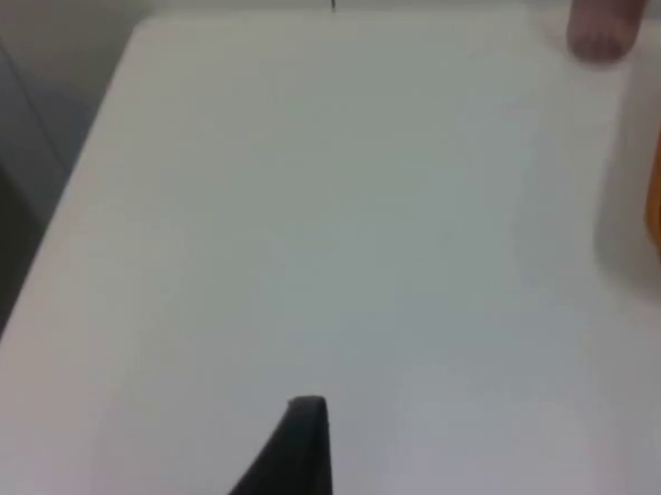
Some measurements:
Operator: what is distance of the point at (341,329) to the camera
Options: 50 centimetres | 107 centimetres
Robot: 50 centimetres
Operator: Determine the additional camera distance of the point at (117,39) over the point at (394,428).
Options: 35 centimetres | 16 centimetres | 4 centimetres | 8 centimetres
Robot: 35 centimetres
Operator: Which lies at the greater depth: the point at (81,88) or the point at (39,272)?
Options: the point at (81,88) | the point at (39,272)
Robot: the point at (81,88)
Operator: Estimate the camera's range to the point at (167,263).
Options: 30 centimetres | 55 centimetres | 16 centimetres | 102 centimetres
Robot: 55 centimetres
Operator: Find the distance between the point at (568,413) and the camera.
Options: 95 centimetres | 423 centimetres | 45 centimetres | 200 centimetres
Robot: 45 centimetres
